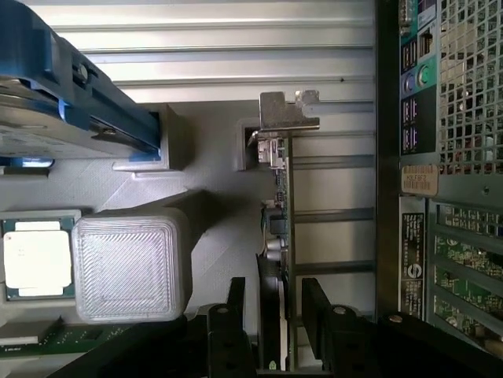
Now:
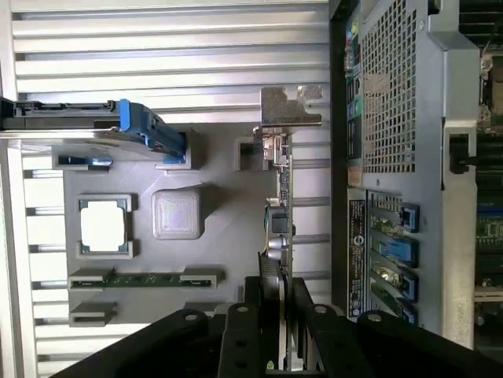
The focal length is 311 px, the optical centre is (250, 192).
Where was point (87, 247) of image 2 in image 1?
[15, 291]
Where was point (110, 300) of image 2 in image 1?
[55, 365]
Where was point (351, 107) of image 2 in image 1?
[410, 77]
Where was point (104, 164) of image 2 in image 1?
[41, 165]
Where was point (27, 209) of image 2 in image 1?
out of view
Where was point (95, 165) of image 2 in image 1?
[27, 167]
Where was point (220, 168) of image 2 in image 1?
[214, 168]
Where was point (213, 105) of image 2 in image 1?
[203, 77]
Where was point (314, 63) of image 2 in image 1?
[351, 19]
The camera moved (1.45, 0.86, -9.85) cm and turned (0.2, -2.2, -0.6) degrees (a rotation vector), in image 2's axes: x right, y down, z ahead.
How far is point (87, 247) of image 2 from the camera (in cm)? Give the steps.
In image 1: (15, 291)
Lens distortion: small
With the camera's turn undone = (15, 291) rotated by (-0.2, 2.2, 0.6) degrees = (32, 287)
Parallax in x = 32 - 87 = -55 px
Pixels from centre = 32 - 250 = -218 px
Depth = (focal length × move right - pixels from centre × move ahead) / parallax = (311 × 1.45 - (-218) × (-9.85)) / (-55) = (450.95 - 2147.3) / (-55) = -1696.35 / (-55) = 30.8 cm
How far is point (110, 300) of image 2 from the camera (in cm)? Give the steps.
In image 1: (55, 365)
Lens distortion: small
With the camera's turn undone = (55, 365) rotated by (-0.2, 2.2, 0.6) degrees = (69, 360)
Parallax in y = 360 - 300 = 60 px
Pixels from centre = 360 - 192 = 168 px
Depth = (focal length × move down - pixels from centre × move ahead) / parallax = (311 × 0.86 - 168 × (-9.85)) / 60 = (267.46 - (-1654.8)) / 60 = 1922.26 / 60 = 32.0 cm
